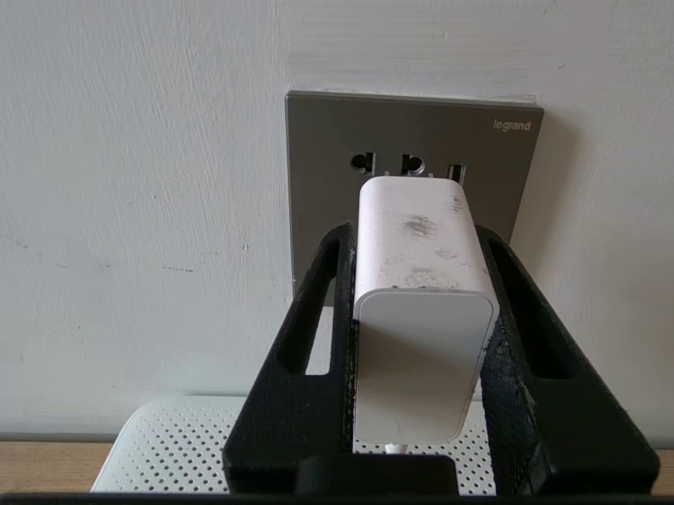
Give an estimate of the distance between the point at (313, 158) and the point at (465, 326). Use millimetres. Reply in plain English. Taking depth into account, the point at (313, 158) and the point at (465, 326) are 89 millimetres apart.
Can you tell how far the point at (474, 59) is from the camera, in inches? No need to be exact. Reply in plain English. Relative to the camera, the point at (474, 59) sits at a depth of 6 inches.
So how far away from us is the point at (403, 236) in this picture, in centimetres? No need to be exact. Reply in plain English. The point at (403, 236) lies at roughly 9 centimetres from the camera.
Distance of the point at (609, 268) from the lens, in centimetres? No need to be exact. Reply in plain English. The estimated depth of the point at (609, 268) from the camera is 18 centimetres.
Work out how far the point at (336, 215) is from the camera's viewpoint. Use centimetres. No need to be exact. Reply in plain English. The z-distance from the camera to the point at (336, 215) is 17 centimetres.
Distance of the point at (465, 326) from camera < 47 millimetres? no
